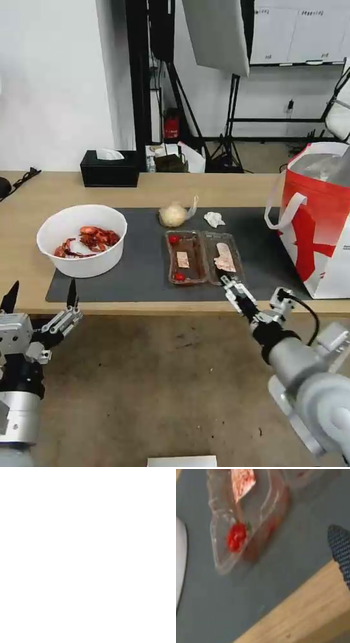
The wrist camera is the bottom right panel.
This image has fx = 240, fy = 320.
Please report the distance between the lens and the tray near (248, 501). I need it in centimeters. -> about 27.7 centimeters
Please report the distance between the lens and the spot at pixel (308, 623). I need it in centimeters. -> about 19.8 centimeters
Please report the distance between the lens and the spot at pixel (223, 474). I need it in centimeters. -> about 32.5 centimeters
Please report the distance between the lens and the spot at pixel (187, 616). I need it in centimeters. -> about 36.6 centimeters
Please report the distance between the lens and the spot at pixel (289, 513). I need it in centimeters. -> about 23.5 centimeters
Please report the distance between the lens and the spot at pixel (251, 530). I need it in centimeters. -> about 24.7 centimeters
